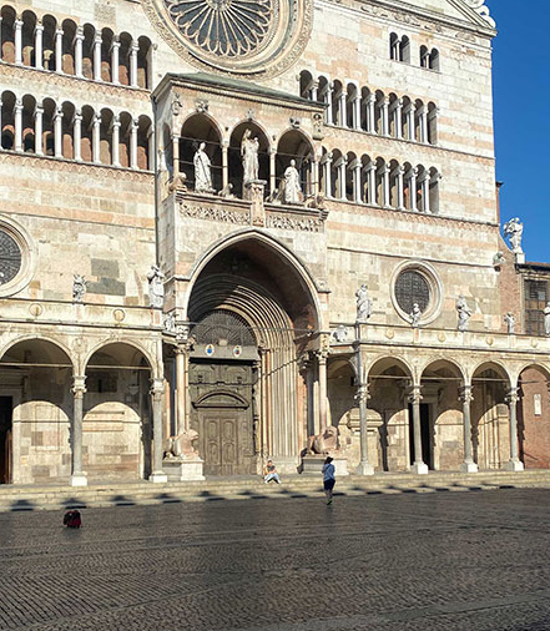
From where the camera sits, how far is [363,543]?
52.0ft

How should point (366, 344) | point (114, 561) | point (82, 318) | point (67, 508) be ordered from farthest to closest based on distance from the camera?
point (366, 344) > point (82, 318) > point (67, 508) > point (114, 561)

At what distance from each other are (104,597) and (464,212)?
112 feet

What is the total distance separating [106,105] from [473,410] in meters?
21.0

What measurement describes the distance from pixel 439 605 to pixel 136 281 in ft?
81.0

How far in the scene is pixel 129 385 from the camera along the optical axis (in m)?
33.2

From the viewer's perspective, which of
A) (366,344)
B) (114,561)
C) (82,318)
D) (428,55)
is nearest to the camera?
(114,561)

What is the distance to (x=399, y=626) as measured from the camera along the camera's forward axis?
9141mm

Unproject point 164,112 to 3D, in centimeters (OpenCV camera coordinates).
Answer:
(-412, -752, 3400)

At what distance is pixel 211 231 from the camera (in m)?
33.6

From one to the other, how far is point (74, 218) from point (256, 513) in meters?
14.6

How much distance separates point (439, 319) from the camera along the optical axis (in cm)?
4048

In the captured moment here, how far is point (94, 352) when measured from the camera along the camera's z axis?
30852 mm

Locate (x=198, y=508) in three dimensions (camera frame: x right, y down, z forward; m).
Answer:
(-2.01, 5.10, 24.24)

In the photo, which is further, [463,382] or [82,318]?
[463,382]

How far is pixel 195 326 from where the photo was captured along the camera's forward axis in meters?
36.1

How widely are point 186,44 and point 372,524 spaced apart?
2321cm

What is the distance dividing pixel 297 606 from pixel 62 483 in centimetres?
2156

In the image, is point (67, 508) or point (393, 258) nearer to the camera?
point (67, 508)

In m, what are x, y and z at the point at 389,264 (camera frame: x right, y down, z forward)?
(4.90, -2.16, 39.42)

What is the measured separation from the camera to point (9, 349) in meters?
31.3

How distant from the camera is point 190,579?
12.1 m

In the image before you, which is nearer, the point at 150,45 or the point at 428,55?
the point at 150,45
